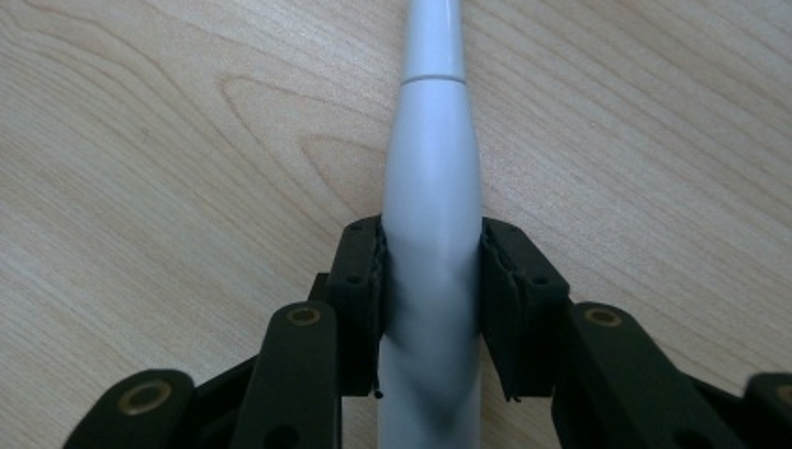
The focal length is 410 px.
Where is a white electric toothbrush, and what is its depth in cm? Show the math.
Location: (430, 197)
Opposite edges: (381, 224), (480, 225)
Apparent span = √((480 − 381)² + (225 − 224)²) = 99 px
Real span ≈ 2.1 cm
Distance = focal length × real span / apparent span = 410 × 2.1 / 99 = 8.7 cm
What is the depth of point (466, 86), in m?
0.085
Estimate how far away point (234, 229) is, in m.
0.113
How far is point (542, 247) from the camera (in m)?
0.110
